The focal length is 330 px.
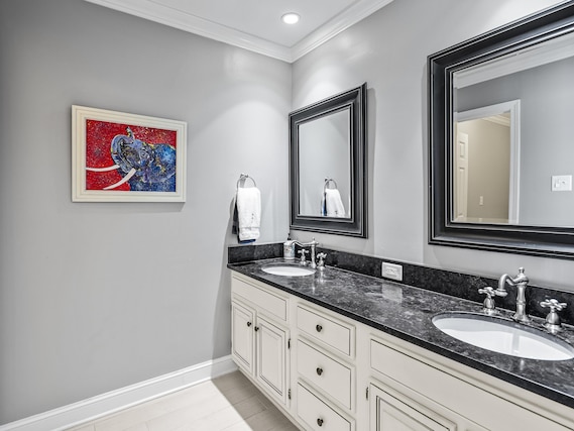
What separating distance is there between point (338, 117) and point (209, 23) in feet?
3.69

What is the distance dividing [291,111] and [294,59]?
1.40ft

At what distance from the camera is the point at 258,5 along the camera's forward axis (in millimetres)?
2136

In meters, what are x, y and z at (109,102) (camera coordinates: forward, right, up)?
(2.03, -1.09, 0.69)

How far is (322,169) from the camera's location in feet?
8.16

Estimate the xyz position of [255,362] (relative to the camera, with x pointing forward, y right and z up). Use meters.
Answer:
(2.16, -0.20, -0.95)

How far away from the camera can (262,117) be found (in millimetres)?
2691

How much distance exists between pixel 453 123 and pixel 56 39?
7.23 feet

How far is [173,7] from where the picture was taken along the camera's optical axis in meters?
2.16

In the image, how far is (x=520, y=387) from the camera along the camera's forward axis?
90 centimetres

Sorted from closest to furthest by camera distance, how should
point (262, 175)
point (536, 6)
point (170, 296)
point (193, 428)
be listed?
point (536, 6) < point (193, 428) < point (170, 296) < point (262, 175)

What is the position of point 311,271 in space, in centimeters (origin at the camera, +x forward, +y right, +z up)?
(234, 17, -39)

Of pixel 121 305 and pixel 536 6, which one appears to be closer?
pixel 536 6

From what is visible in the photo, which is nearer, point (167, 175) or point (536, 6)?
point (536, 6)

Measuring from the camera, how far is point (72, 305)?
195cm

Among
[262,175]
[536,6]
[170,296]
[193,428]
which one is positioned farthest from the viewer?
[262,175]

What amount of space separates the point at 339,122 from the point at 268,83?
77cm

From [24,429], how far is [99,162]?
1.54 meters

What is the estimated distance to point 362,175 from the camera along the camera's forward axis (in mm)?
2148

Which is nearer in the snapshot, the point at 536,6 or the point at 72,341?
the point at 536,6

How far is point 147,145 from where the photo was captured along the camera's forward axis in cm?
216

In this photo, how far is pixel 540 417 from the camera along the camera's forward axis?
0.88 meters

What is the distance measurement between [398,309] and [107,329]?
1744 mm
